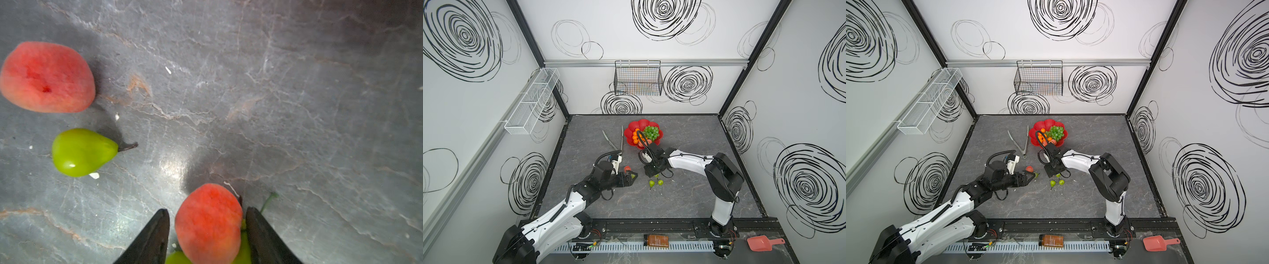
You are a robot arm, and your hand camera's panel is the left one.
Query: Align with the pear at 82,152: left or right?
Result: left
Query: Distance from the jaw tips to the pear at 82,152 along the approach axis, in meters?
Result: 0.019 m
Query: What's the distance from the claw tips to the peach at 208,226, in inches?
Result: 0.6 in
